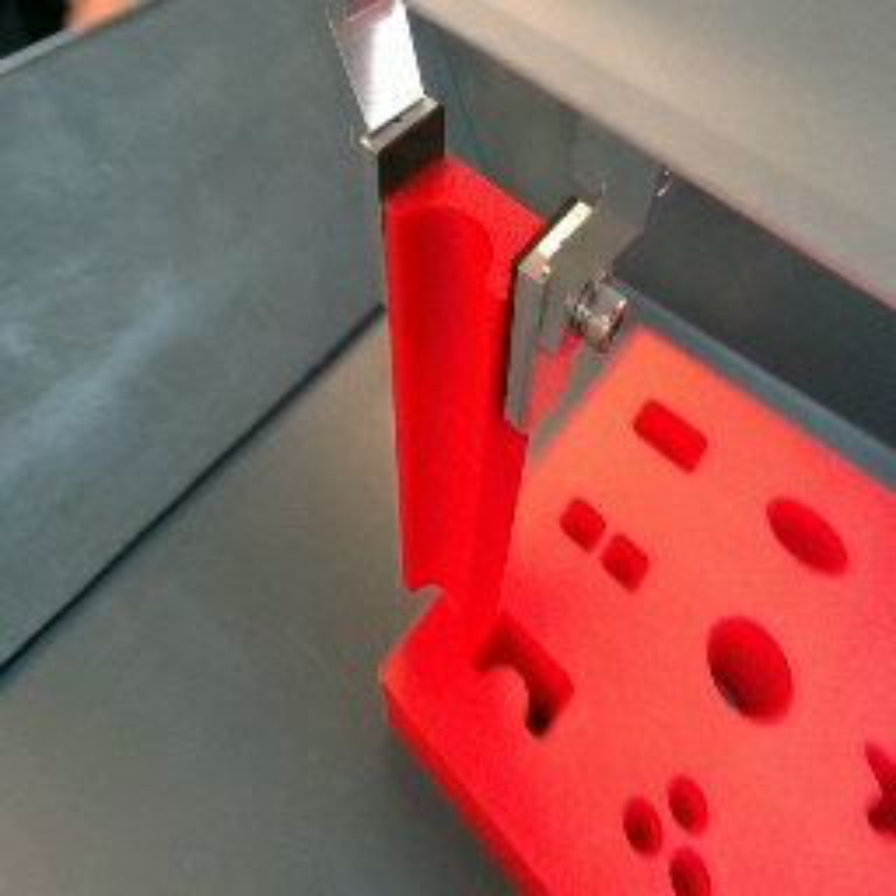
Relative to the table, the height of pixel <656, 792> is 4.9 cm.
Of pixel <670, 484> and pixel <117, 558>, pixel <117, 558> is lower.
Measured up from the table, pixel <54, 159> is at 11.0 cm.
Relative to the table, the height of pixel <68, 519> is 2.1 cm.
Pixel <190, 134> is 9.5 cm above the table.
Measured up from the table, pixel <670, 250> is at 3.2 cm.
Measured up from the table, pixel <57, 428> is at 4.4 cm.
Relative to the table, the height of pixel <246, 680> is 0.0 cm.
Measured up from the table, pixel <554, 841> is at 4.9 cm.
